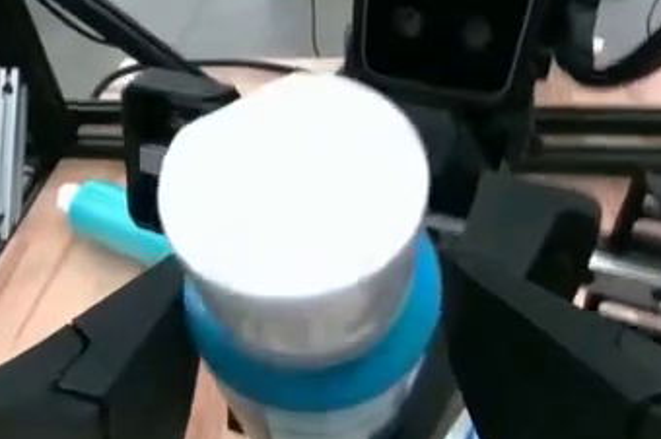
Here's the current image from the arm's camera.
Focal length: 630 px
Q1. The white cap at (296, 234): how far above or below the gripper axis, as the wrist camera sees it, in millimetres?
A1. 26 millimeters up.

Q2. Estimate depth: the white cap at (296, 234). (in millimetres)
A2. The camera is 65 millimeters from the white cap at (296, 234).

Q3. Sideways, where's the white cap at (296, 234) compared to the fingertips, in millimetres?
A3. Maybe 7 millimeters to the left.

